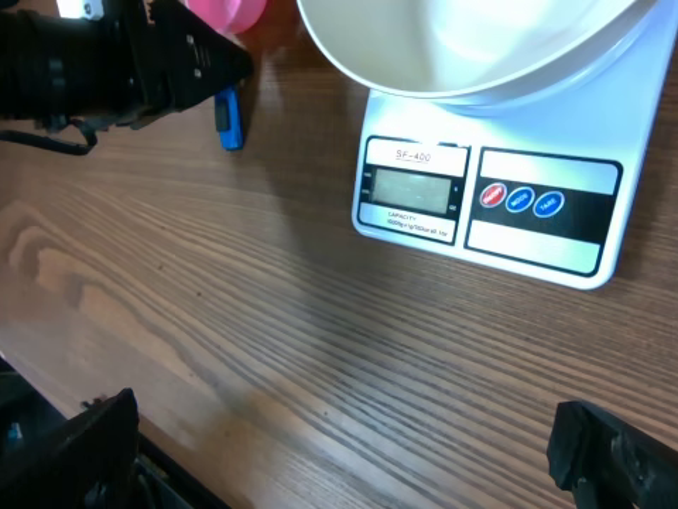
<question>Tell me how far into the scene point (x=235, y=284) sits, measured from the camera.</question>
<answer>38.7 cm</answer>
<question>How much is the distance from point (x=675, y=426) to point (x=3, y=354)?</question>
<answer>82.1 cm</answer>
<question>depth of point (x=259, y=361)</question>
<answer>37.2 cm</answer>
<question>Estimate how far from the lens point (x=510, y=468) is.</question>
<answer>25.4 cm</answer>
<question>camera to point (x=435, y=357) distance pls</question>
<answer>28.1 cm</answer>
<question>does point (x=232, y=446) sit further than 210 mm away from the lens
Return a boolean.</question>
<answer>True</answer>
